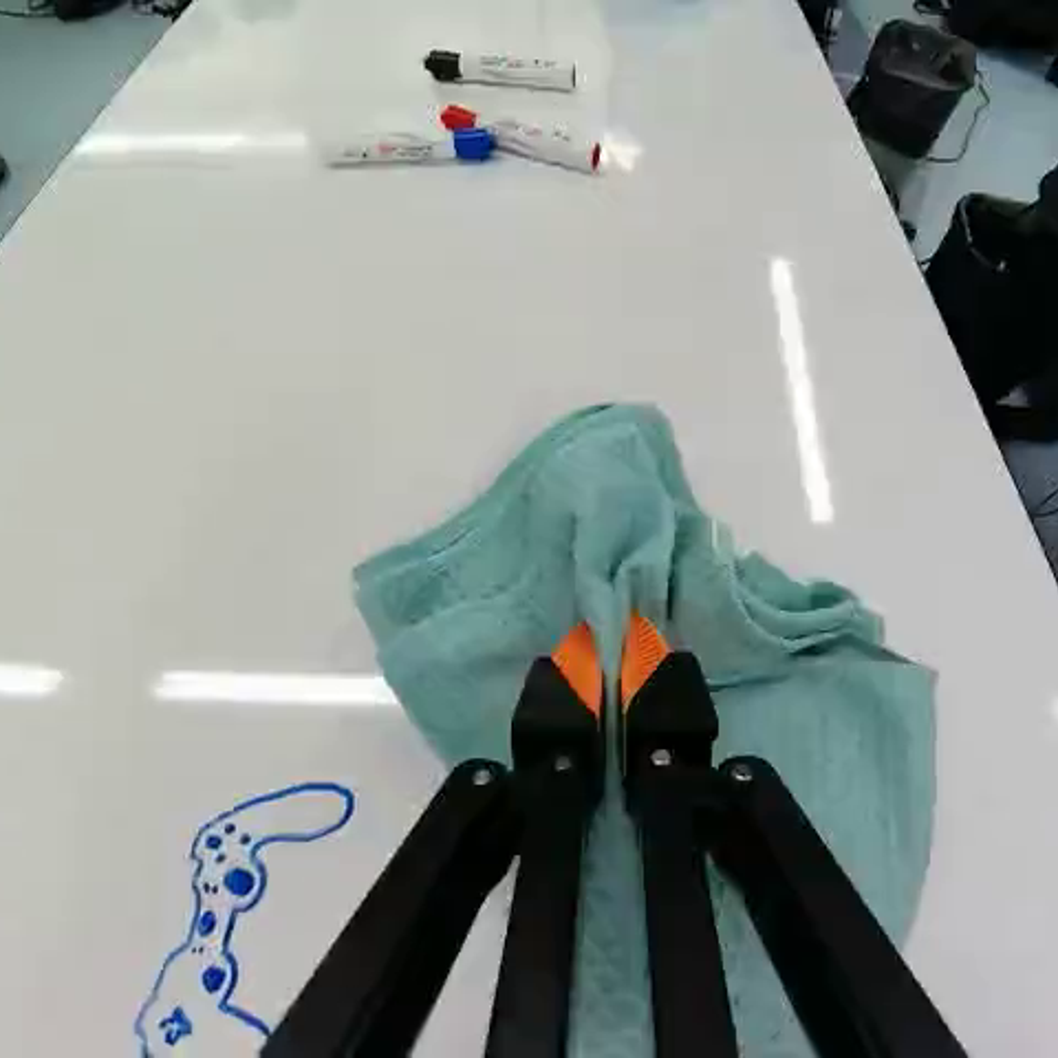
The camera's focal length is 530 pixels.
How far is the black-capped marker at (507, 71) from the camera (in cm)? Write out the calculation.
True size ≈ 12.2 cm
Edge pixels: (423, 64), (575, 77)
Apparent size = √((575 - 423)² + (77 - 64)²) = 153 px
Depth = focal length · true size / apparent size = 530 · 12.2 / 153 = 42.3 cm
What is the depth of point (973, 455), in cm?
28.0
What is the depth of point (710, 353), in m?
0.303
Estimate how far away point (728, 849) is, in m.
0.121
